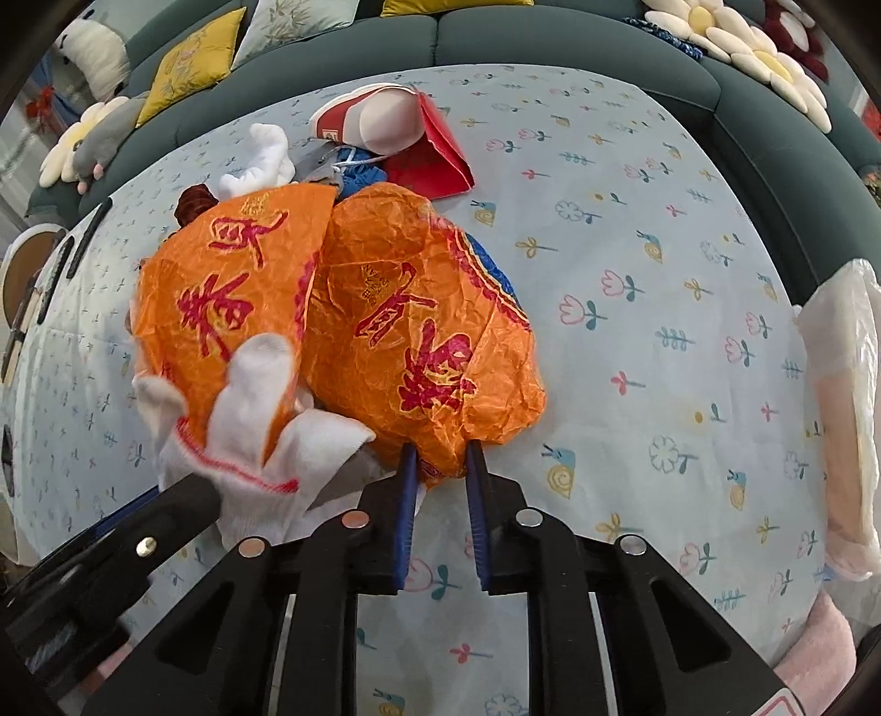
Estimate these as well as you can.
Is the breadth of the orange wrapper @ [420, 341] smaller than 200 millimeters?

Yes.

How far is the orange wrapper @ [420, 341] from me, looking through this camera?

11.5 centimeters.

